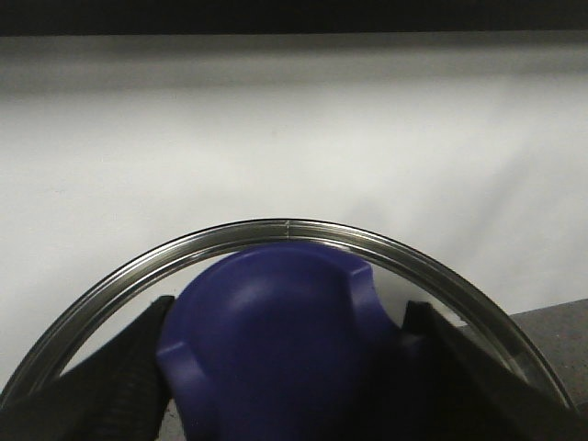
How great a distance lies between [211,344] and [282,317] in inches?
0.66

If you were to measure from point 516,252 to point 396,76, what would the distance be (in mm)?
233

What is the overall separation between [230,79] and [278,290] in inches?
7.01

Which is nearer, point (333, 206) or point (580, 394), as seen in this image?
point (333, 206)

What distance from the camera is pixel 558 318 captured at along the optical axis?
0.48m

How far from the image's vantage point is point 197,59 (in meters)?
0.24

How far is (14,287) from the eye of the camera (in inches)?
11.33

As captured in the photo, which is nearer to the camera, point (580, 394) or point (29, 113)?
point (29, 113)

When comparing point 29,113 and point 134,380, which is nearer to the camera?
point 134,380

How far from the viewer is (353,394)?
0.310 ft

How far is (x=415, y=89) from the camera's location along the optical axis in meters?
0.30

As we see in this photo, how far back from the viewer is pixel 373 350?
0.10m

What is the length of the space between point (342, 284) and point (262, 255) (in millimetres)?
20

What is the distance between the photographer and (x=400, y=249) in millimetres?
173

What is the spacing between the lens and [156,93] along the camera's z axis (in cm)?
24.7

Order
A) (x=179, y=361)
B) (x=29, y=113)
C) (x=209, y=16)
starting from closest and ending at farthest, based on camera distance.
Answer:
(x=179, y=361) → (x=209, y=16) → (x=29, y=113)

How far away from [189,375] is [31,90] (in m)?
0.20

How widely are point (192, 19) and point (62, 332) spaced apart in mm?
116

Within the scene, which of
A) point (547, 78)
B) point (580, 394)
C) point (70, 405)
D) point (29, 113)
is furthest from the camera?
point (580, 394)

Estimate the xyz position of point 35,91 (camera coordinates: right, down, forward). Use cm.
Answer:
(-12.9, -5.5, 22.8)

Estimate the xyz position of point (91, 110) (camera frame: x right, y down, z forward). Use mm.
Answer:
(-107, -48, 241)

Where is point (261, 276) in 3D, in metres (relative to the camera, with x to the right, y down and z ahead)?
(-0.008, 0.017, 0.106)

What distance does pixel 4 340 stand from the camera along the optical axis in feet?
1.01
